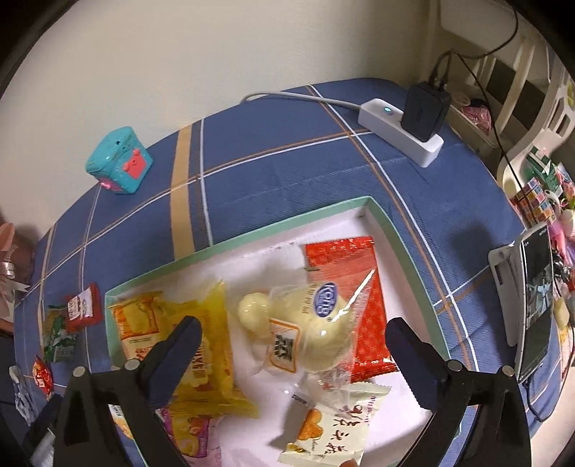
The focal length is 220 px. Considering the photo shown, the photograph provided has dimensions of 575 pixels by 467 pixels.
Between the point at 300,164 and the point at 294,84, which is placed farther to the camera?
the point at 294,84

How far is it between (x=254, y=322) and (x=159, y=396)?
9.3 centimetres

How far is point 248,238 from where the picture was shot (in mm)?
184

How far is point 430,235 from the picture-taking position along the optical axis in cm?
19.1

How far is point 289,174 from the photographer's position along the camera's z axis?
0.233 m

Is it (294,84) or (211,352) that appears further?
(294,84)

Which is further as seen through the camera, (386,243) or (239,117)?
(239,117)

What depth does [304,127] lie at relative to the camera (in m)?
0.264

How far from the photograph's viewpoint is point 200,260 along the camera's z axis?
0.187 meters

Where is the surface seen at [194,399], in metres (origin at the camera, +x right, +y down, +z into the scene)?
(-0.071, 0.108, 0.125)

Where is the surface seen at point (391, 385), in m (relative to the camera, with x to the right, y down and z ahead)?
(0.084, 0.110, 0.146)

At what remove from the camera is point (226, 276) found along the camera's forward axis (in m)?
0.197

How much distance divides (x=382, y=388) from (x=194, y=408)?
0.473ft

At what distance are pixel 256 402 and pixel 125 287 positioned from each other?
0.168 m

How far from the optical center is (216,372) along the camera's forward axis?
0.131m

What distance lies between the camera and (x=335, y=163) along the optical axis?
0.234 metres

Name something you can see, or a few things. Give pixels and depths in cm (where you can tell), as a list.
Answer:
- green-rimmed white tray [386, 224]: 17.3 cm
- black charger [406, 125]: 20.4 cm
- white stand [508, 298]

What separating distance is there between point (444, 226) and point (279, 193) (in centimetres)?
18.0
